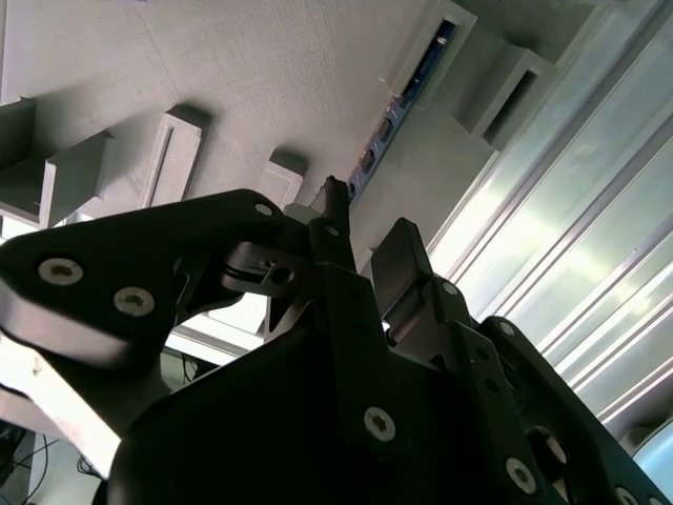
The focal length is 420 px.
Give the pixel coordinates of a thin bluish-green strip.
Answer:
(405,95)

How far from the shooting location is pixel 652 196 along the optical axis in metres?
0.20

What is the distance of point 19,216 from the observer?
0.555 ft

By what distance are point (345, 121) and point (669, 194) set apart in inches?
6.46

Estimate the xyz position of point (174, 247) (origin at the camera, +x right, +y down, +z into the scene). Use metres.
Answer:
(-0.032, 0.000, 0.082)

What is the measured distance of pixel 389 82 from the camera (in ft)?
0.57

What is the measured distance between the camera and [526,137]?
19.0 centimetres

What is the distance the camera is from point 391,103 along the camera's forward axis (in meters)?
0.17

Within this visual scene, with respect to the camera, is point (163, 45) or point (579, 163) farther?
point (579, 163)

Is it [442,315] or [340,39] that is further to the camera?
[340,39]

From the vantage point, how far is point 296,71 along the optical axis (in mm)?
172

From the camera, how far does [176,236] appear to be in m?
0.09

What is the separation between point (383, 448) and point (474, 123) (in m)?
0.14

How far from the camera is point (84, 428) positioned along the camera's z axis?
0.06 meters

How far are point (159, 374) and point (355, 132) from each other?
14.2 centimetres

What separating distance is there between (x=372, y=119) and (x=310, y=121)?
1.07 inches

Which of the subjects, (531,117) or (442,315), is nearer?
(442,315)

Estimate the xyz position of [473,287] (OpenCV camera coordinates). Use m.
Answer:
(0.078, 0.022, 0.234)
